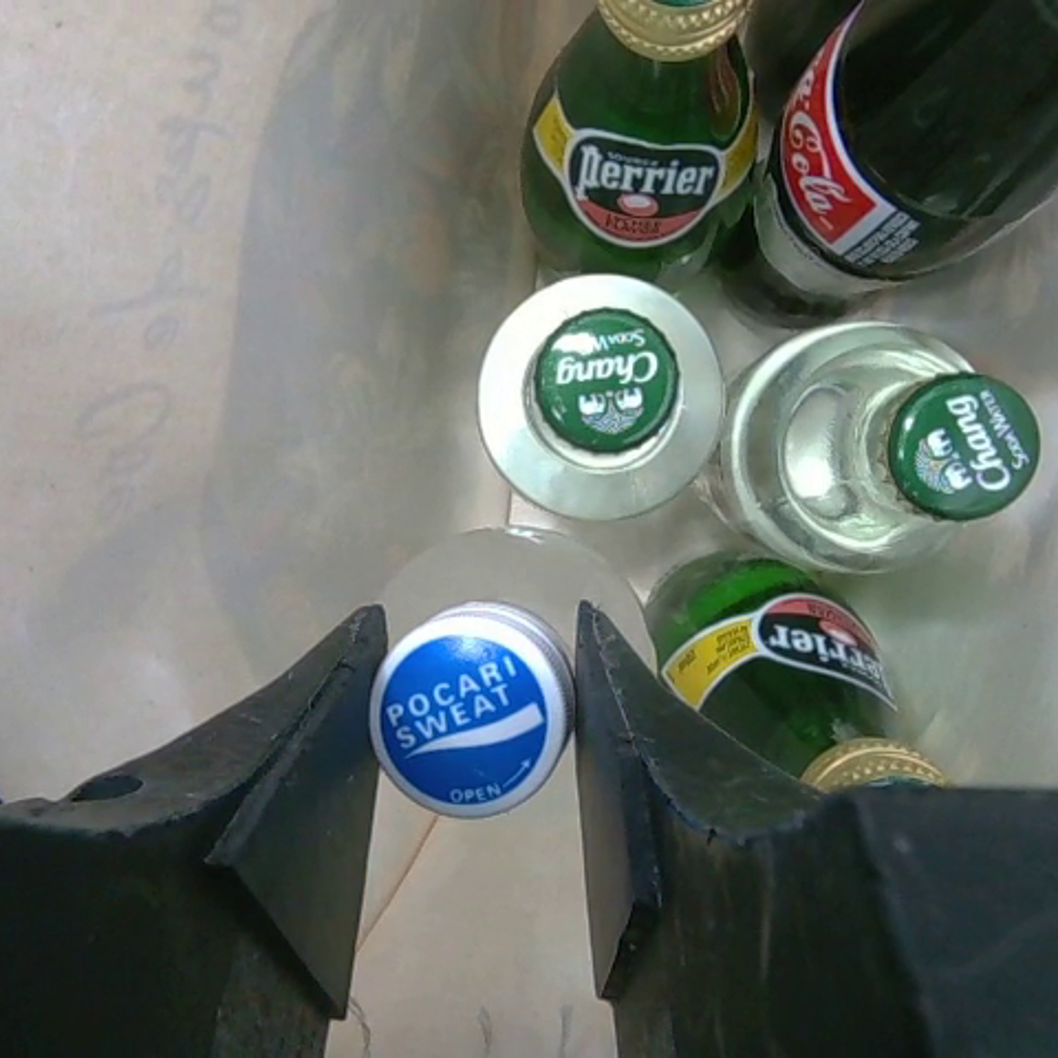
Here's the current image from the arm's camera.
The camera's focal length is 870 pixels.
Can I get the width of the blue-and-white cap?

27 millimeters

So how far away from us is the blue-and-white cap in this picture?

117 millimeters

